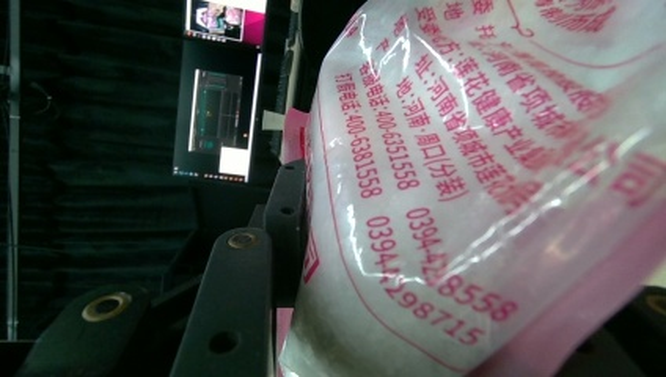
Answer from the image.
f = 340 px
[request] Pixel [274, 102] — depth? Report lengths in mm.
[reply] 2047 mm
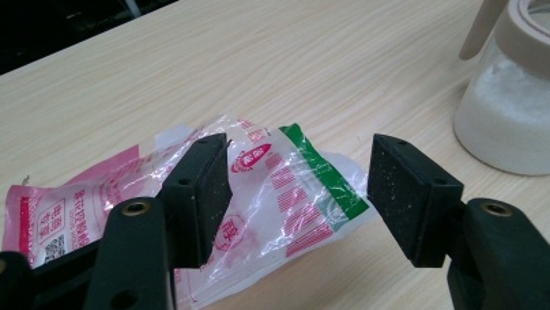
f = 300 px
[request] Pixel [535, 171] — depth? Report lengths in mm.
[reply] 187 mm
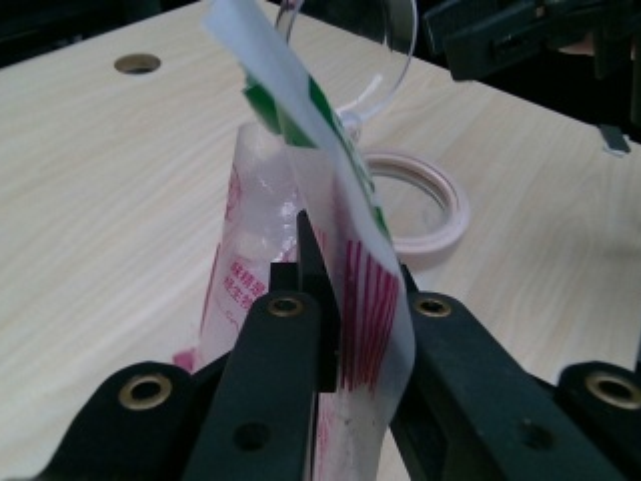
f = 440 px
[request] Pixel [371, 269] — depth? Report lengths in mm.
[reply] 71 mm
